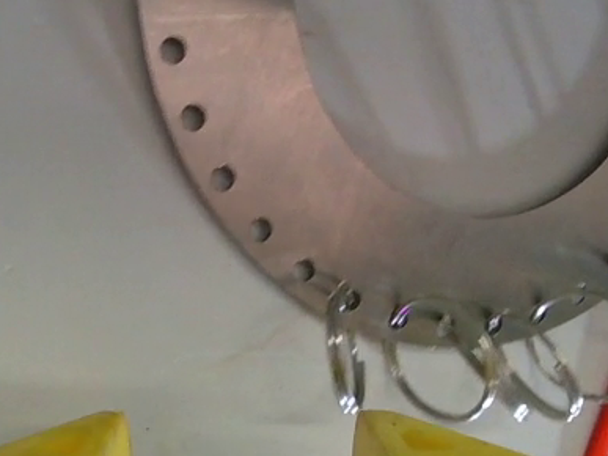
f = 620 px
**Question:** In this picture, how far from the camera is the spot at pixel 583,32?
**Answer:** 5.4 inches

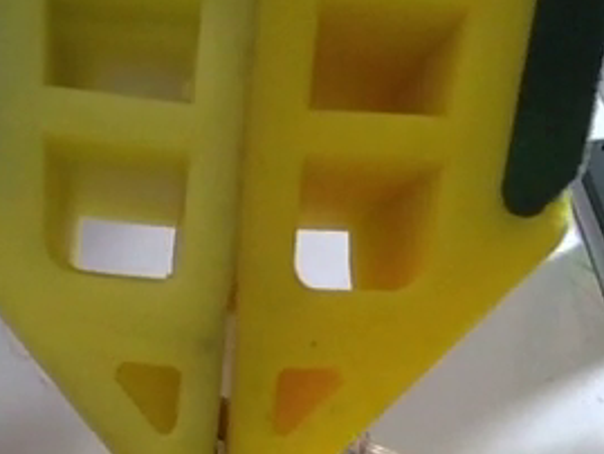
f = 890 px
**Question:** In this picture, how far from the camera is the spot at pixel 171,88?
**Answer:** 2.9 inches

